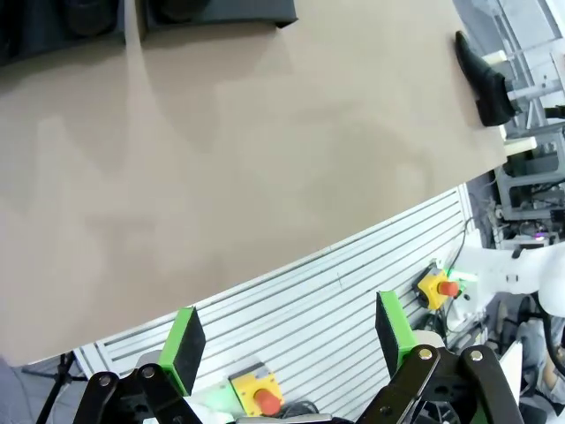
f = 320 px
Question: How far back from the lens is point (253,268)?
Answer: Somewhere near 43.2 centimetres.

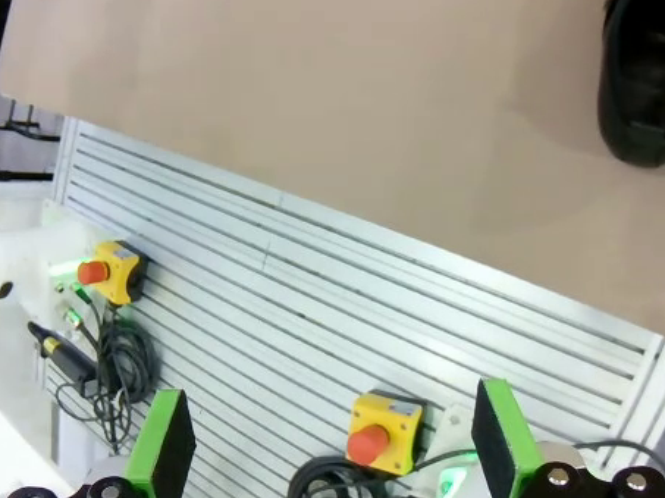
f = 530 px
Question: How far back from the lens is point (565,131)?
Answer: Somewhere near 38.9 centimetres.

